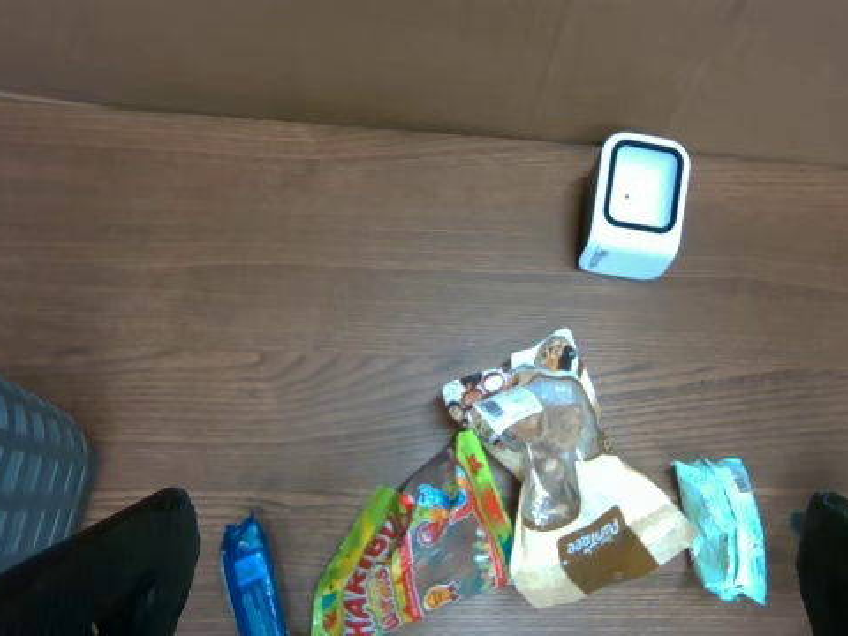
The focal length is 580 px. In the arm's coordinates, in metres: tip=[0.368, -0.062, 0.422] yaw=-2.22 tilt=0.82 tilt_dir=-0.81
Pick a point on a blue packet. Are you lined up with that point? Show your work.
Blue packet: pixel (248, 555)
Where the gripper would land if lowered vertically: (409, 525)
Offset right in the picture ≈ -0.119 m
Offset up in the picture ≈ -0.022 m
Picture right, in the arm's axes = (cos(yaw), sin(yaw)) = (cos(-2.22), sin(-2.22)) = (-0.605, -0.797)
Picture up, in the arm's axes = (-sin(yaw), cos(yaw)) = (0.797, -0.605)
Move = offset right × picture right + offset up × picture up = -0.119 × (-0.605, -0.797) + (-0.022) × (0.797, -0.605) = (0.054, 0.108) m
New position = tip + move = (0.368, -0.062) + (0.054, 0.108) = (0.422, 0.046) m
Length of the move = √(0.054² + 0.108²) = 0.121 m
Lined up (within 0.02 m)? 0.121 ≥ 0.02, so no
